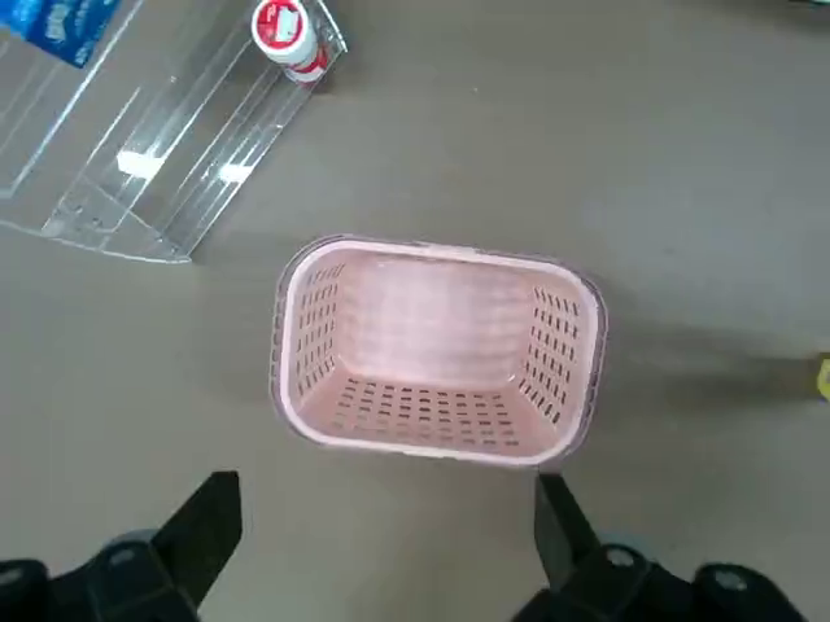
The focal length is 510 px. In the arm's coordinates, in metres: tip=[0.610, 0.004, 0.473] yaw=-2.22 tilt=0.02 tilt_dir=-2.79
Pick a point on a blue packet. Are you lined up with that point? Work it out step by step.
Blue packet: at (68, 29)
Going straight down, the gripper lands at: (409, 306)
Error right in the image ≈ -0.241 m
Error up in the image ≈ 0.228 m
Image right, in the arm's axes = (cos(yaw), sin(yaw)) = (cos(-2.22), sin(-2.22)) = (-0.605, -0.797)
Image up, in the arm's axes = (-sin(yaw), cos(yaw)) = (0.797, -0.605)
Move = error right · image right + error up · image up = -0.241 · (-0.605, -0.797) + 0.228 · (0.797, -0.605) = (0.328, 0.054) m
Target = tip + move = (0.610, 0.004) + (0.328, 0.054) = (0.938, 0.058) m
Length of the move = √(0.328² + 0.054²) = 0.332 m
Lined up (within 0.02 m)? 0.332 ≥ 0.02, so no
